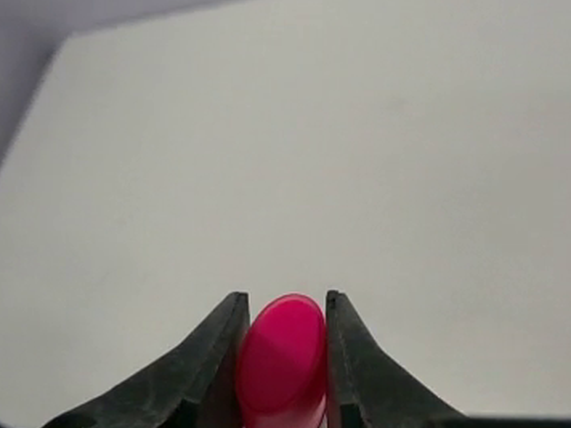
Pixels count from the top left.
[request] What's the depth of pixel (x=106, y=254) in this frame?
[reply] Looks like 62.5 centimeters.
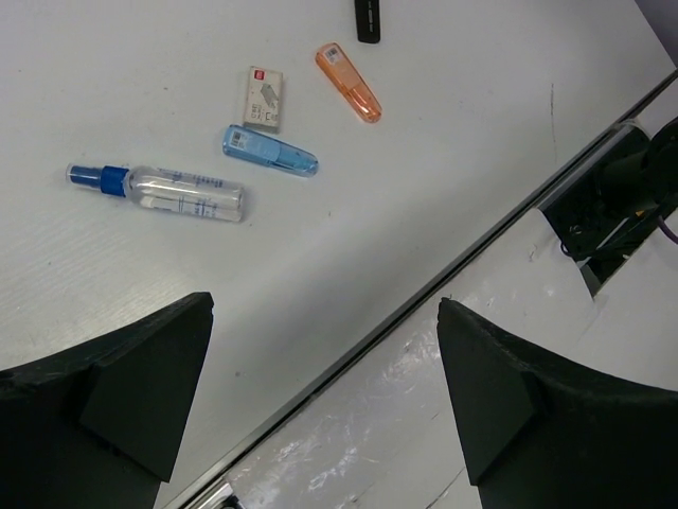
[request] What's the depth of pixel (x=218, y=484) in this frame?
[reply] Looks like 32.4 centimeters.
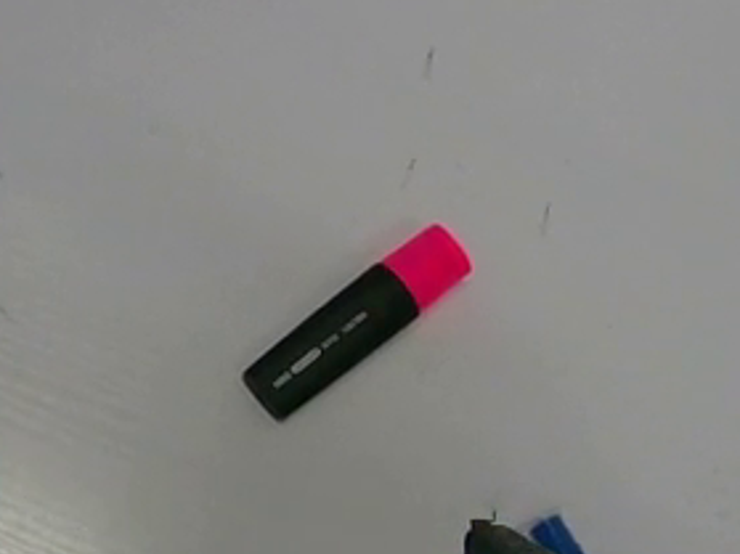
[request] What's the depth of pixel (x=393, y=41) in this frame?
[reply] Looks like 47.8 centimeters.
